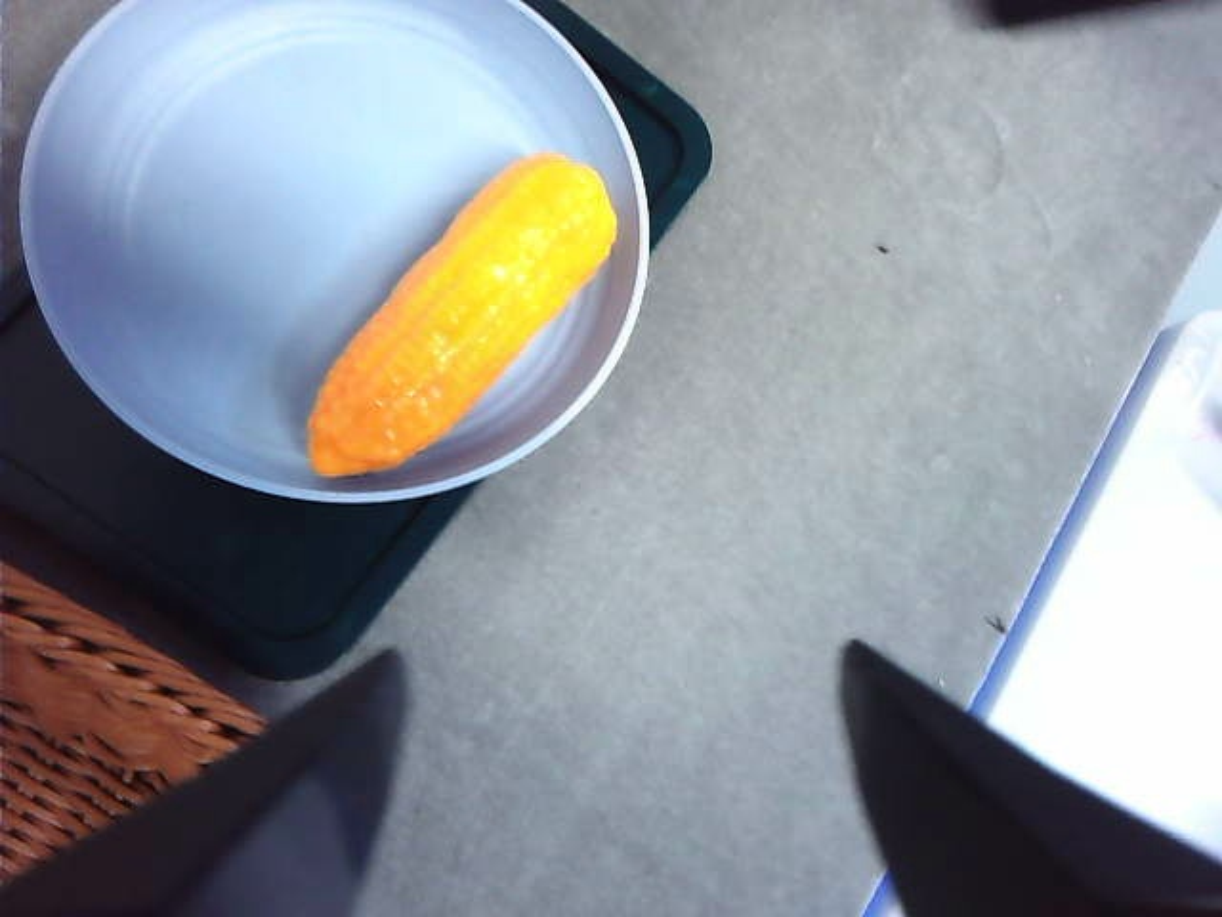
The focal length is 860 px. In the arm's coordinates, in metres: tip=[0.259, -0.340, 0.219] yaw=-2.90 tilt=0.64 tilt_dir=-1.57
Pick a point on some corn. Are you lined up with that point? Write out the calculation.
Corn: pixel (463, 312)
Where the gripper would land, going straight down: (534, 680)
Offset right in the image ≈ -0.029 m
Offset up in the image ≈ 0.111 m
Image right, in the arm's axes = (cos(yaw), sin(yaw)) = (cos(-2.90), sin(-2.90)) = (-0.971, -0.239)
Image up, in the arm's axes = (-sin(yaw), cos(yaw)) = (0.239, -0.971)
Move = offset right * image right + offset up * image up = -0.029 * (-0.971, -0.239) + 0.111 * (0.239, -0.971) = (0.055, -0.101) m
New position = tip + move = (0.259, -0.340) + (0.055, -0.101) = (0.314, -0.441) m
Distance to move = sqrt(0.055^2 + (-0.101)^2) = 0.115 m
Lined up (within 0.02 m)? 0.115 >= 0.02, so no
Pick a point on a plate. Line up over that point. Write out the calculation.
Plate: pixel (231, 230)
Where the gripper would land, going straight down: (534, 680)
Offset right in the image ≈ -0.111 m
Offset up in the image ≈ 0.154 m
Image right, in the arm's axes = (cos(yaw), sin(yaw)) = (cos(-2.90), sin(-2.90)) = (-0.971, -0.239)
Image up, in the arm's axes = (-sin(yaw), cos(yaw)) = (0.239, -0.971)
Move = offset right * image right + offset up * image up = -0.111 * (-0.971, -0.239) + 0.154 * (0.239, -0.971) = (0.145, -0.123) m
New position = tip + move = (0.259, -0.340) + (0.145, -0.123) = (0.404, -0.463) m
Distance to move = sqrt(0.145^2 + (-0.123)^2) = 0.190 m
Already lined up (within 0.02 m)? 0.190 >= 0.02, so no
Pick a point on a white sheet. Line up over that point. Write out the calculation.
White sheet: pixel (1146, 633)
Where the gripper would land, going straight down: (534, 680)
Offset right in the image ≈ 0.256 m
Offset up in the image ≈ 0.019 m
Image right, in the arm's axes = (cos(yaw), sin(yaw)) = (cos(-2.90), sin(-2.90)) = (-0.971, -0.239)
Image up, in the arm's axes = (-sin(yaw), cos(yaw)) = (0.239, -0.971)
Move = offset right * image right + offset up * image up = 0.256 * (-0.971, -0.239) + 0.019 * (0.239, -0.971) = (-0.244, -0.080) m
New position = tip + move = (0.259, -0.340) + (-0.244, -0.080) = (0.015, -0.420) m
Distance to move = sqrt((-0.244)^2 + (-0.080)^2) = 0.257 m
Already lined up (within 0.02 m)? 0.257 >= 0.02, so no
